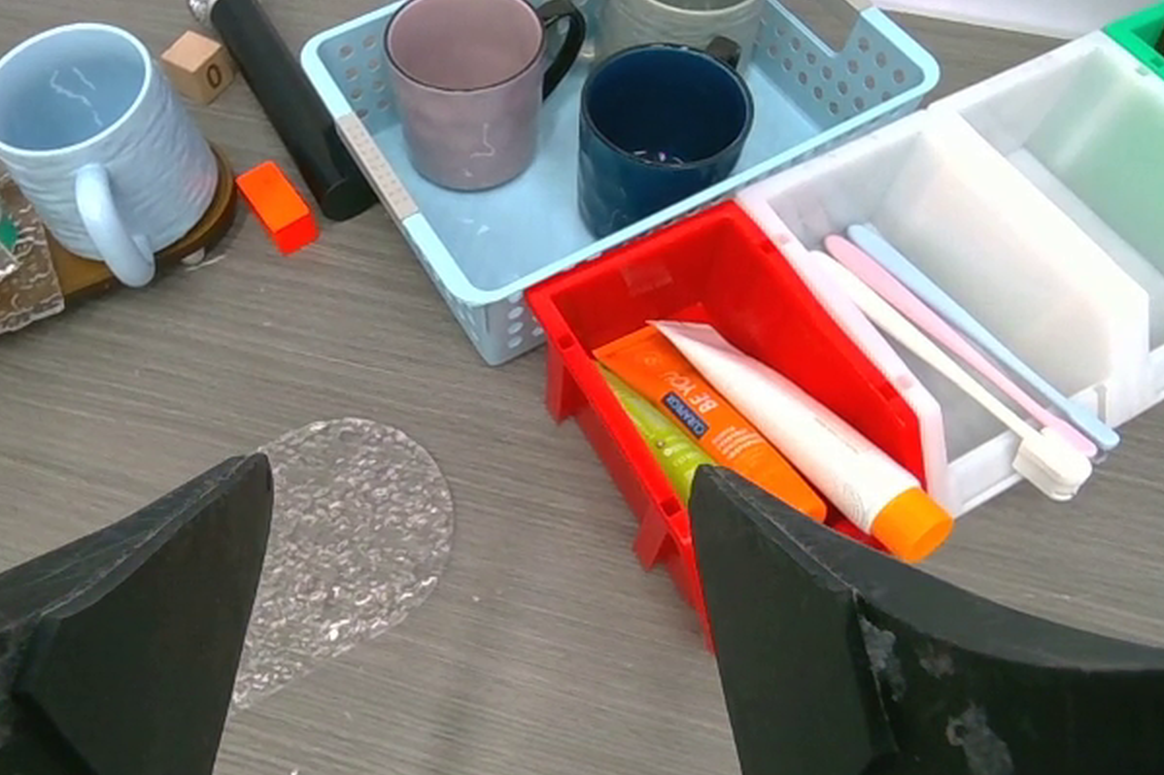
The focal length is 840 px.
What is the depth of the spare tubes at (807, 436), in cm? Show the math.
Actual size ≈ 16.7 cm
Edges: (671, 323), (940, 547)
Size in the image = √((940 - 671)² + (547 - 323)²) = 350 px
Depth = focal length × actual size / size in the image = 840 × 16.7 / 350 = 40.1 cm
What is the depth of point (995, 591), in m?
0.402
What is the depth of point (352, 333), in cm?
48.1
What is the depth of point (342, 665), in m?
0.397
